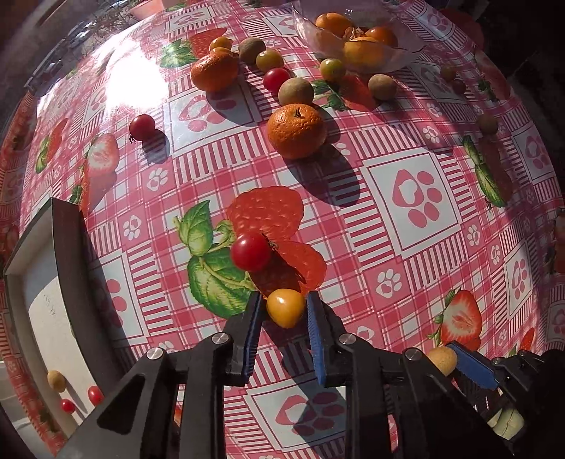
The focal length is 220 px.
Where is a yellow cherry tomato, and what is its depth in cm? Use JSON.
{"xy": [285, 303], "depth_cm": 11.0}
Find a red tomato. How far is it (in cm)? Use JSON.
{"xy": [251, 250], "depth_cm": 11.3}
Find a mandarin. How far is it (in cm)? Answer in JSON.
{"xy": [297, 131], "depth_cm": 11.1}
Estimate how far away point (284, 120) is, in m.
0.111
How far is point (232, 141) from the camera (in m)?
0.140
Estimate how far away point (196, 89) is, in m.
0.147
